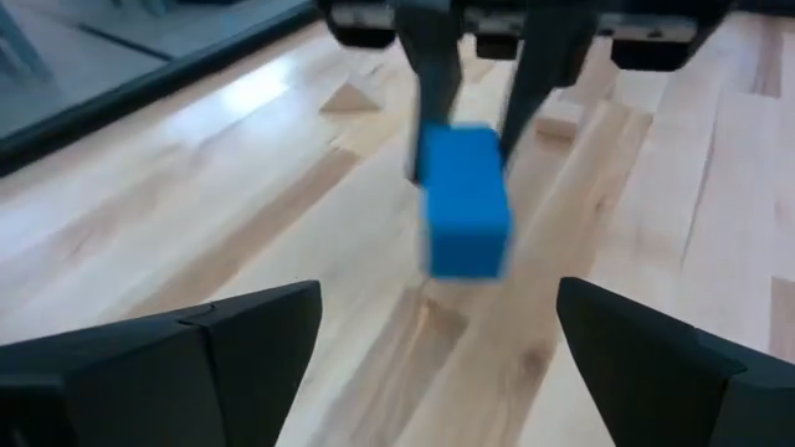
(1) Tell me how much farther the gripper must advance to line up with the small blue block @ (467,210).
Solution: 29 mm forward.
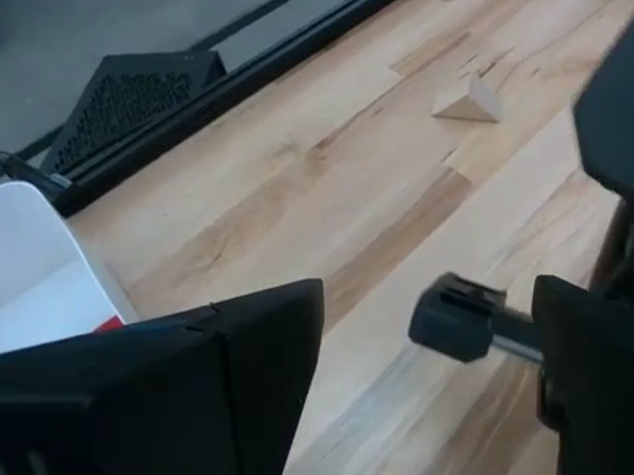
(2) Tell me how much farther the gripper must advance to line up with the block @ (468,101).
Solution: 301 mm forward.
